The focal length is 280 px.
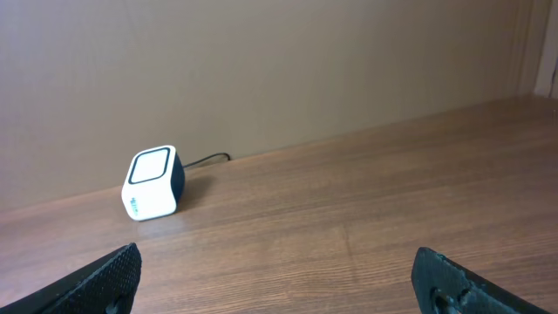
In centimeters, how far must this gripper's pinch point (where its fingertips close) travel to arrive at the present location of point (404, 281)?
24.3

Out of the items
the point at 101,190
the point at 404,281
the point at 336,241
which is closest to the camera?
the point at 404,281

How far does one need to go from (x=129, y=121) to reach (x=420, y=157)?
574 millimetres

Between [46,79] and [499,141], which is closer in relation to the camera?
[499,141]

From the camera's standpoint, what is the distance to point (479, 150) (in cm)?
45.6

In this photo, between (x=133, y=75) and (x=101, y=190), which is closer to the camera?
(x=133, y=75)

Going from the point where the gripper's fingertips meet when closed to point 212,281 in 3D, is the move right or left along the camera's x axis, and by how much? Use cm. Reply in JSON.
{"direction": "left", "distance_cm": 7.7}

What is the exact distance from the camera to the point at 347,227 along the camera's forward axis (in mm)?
367

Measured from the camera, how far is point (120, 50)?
533mm

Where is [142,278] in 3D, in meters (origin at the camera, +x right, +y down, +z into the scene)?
(-0.175, 0.161, 0.368)

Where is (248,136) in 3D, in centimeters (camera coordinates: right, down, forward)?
(-6.2, -4.3, 62.2)

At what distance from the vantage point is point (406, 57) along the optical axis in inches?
21.98

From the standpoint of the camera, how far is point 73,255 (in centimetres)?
45.2

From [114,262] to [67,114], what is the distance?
2.129 feet

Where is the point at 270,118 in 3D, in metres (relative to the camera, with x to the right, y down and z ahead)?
(-0.012, -0.080, 0.605)

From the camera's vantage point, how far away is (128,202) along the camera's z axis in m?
0.482

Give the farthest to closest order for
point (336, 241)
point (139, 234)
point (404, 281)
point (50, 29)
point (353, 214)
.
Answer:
point (50, 29), point (139, 234), point (353, 214), point (336, 241), point (404, 281)

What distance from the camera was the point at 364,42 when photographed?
54.4cm

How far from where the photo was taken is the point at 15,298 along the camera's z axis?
39.3 centimetres

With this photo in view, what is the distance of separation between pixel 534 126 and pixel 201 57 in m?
0.608

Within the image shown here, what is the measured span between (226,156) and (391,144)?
13.79 inches

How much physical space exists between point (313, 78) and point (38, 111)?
57.1cm

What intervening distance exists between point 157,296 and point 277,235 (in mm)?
164

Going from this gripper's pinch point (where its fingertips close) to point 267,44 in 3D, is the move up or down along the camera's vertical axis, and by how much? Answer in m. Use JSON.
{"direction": "up", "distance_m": 0.248}

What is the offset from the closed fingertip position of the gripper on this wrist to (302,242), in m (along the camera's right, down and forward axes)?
(0.034, 0.076, 0.266)

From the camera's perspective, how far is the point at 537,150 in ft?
1.384

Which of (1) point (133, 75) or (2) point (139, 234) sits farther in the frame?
(1) point (133, 75)
